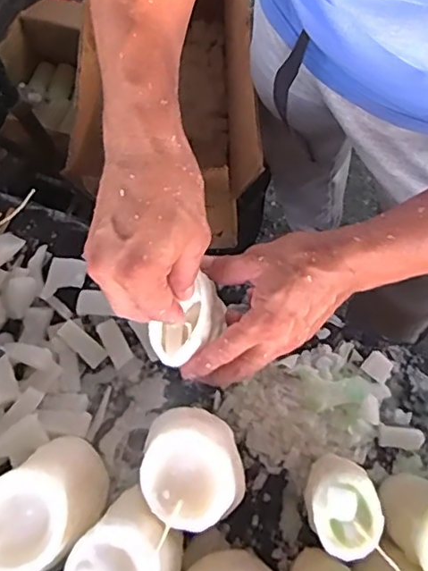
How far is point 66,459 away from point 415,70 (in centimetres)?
37.4

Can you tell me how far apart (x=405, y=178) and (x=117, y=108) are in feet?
0.957

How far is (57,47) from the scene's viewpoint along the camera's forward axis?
51.28 inches

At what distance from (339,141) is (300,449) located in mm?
408

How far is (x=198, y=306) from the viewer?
17.66 inches

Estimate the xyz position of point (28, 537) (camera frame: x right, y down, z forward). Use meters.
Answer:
(-0.119, 0.156, 0.417)

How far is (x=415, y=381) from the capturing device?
1.708ft

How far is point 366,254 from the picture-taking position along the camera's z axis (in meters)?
0.405

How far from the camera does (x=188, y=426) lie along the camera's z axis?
44.0 centimetres

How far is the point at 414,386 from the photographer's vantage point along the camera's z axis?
1.708 feet

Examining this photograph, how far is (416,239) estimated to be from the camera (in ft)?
1.251

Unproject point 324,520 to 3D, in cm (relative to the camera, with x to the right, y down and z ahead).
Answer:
(7.9, 15.5, 41.7)

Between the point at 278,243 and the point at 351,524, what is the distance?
7.83 inches

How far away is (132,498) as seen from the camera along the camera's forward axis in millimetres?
449

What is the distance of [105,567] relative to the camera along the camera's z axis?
412 mm

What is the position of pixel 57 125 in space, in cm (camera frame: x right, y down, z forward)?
(-36.8, -38.3, 126.6)

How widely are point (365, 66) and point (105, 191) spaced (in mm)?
189
